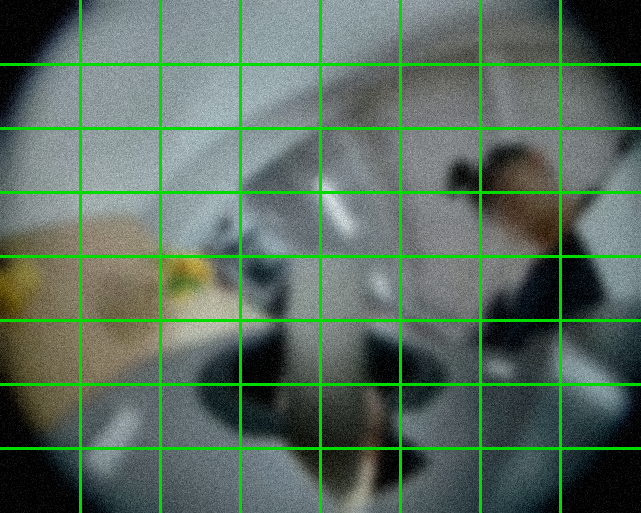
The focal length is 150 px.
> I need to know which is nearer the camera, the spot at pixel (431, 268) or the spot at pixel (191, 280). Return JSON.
{"answer": "spot at pixel (191, 280)"}
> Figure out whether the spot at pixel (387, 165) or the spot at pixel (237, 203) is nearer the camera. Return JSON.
{"answer": "spot at pixel (237, 203)"}
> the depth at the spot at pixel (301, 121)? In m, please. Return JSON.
{"answer_m": 1.01}
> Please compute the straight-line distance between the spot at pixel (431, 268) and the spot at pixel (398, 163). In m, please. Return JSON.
{"answer_m": 2.29}
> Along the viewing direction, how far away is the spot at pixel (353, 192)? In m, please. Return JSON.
{"answer_m": 2.92}
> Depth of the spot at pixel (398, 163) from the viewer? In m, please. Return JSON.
{"answer_m": 1.76}
